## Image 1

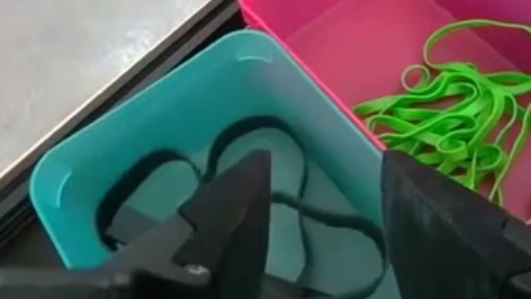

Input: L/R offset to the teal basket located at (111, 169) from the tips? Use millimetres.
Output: Measured left/right from the fingertips, the teal basket located at (111, 169) sits 94 mm left.
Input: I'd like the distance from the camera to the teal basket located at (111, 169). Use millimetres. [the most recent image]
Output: Looking through the camera, the teal basket located at (111, 169) is about 250 mm away.
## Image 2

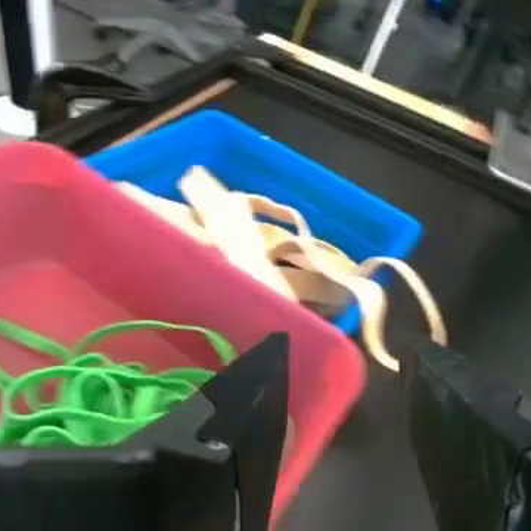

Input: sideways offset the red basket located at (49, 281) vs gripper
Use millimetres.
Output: For the fingers to line up with the red basket located at (49, 281), the hand should shift 140 mm left.
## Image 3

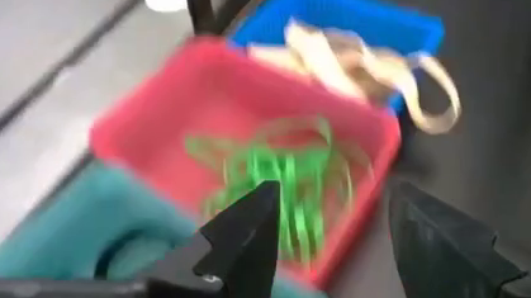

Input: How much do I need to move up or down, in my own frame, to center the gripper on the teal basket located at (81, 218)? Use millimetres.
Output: The vertical component of the teal basket located at (81, 218)'s offset from the gripper axis, in the wrist image, is 90 mm down.
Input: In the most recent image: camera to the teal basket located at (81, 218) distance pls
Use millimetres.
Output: Along the camera's viewing axis, the teal basket located at (81, 218) is 263 mm out.
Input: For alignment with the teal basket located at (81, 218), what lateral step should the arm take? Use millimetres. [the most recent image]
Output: In the left-right direction, the teal basket located at (81, 218) is displaced from the claw by 152 mm left.
